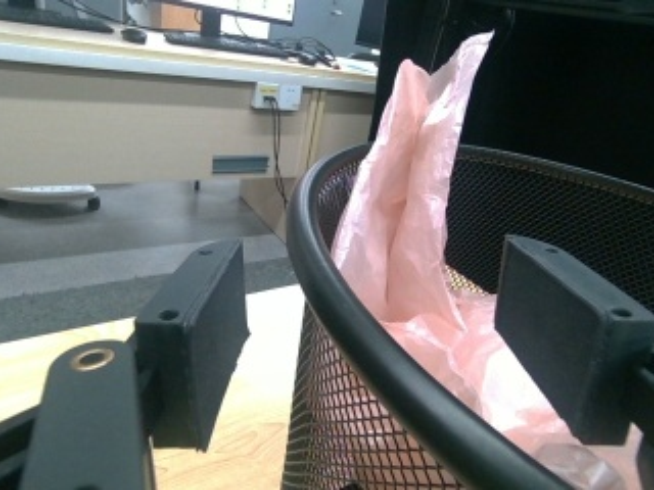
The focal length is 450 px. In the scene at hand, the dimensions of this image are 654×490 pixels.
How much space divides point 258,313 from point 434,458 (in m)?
0.455

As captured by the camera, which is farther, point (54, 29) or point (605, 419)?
point (54, 29)

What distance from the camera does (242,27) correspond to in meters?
1.799

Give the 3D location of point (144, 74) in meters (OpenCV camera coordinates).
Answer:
(-0.533, -0.498, 1.290)

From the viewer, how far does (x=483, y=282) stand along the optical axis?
0.860 feet

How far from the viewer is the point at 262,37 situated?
184.8cm

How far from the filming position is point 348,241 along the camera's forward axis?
148 millimetres

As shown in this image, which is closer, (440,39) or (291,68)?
(440,39)

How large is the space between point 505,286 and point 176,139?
1481 millimetres

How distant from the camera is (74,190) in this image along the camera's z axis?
5.892 feet

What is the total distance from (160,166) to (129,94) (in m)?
0.246

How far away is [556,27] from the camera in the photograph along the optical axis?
3.959 ft

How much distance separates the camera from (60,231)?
168.6 cm

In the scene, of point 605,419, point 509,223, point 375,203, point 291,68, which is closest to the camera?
point 605,419

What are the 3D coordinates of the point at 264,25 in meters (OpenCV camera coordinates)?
(-0.256, -0.903, 1.818)

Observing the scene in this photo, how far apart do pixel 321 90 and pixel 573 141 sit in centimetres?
84.3

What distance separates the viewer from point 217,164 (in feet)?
5.106

